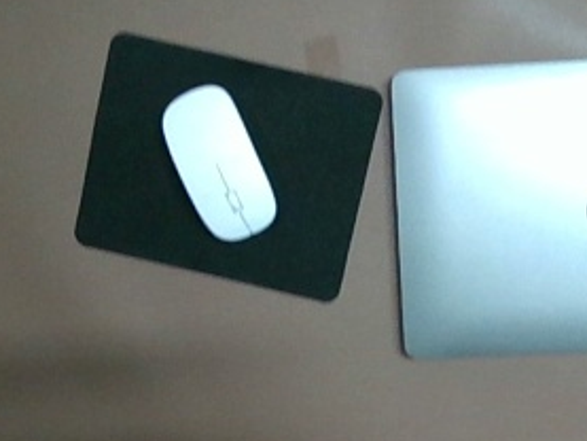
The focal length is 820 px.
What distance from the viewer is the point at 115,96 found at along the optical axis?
24.85 inches

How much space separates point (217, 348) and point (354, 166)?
0.174 metres

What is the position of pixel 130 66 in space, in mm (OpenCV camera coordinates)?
(-119, -112, 629)

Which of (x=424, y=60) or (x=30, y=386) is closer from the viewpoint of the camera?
(x=424, y=60)

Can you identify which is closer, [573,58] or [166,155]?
[573,58]

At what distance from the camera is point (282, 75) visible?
0.615m

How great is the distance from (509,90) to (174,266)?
0.280 m

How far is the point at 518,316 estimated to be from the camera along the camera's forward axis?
59.6 cm

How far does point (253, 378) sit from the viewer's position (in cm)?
62.8

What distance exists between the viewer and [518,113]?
590 millimetres

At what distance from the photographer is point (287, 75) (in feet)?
2.016

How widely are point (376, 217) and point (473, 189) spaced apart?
0.244 ft

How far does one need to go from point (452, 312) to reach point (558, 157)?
0.447 feet

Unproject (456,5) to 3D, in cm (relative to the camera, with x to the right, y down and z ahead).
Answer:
(11.9, -15.4, 59.9)

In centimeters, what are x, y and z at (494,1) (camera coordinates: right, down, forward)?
(14.6, -15.7, 59.5)

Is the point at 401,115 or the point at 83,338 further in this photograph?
the point at 83,338

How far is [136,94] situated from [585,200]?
0.340m

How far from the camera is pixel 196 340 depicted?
2.074ft

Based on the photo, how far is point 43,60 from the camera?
0.638 m

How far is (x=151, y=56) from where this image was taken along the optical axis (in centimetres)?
62.7

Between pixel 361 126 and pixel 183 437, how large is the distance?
27.6 centimetres
